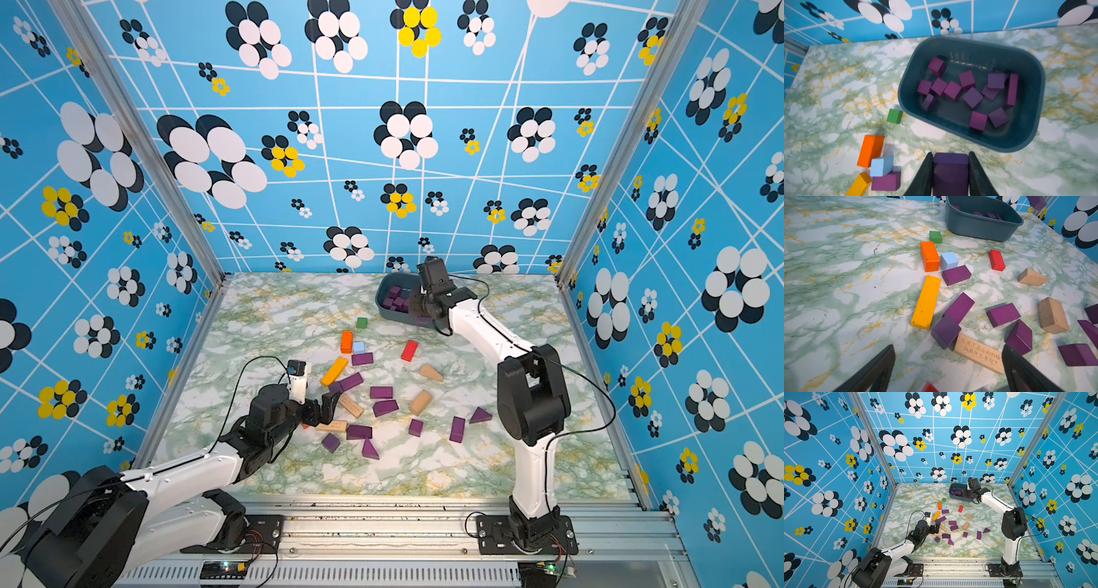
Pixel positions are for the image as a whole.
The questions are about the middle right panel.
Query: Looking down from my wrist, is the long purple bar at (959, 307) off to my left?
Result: No
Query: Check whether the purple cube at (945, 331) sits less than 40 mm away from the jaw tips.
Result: No
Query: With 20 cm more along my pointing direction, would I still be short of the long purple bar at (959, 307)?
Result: No
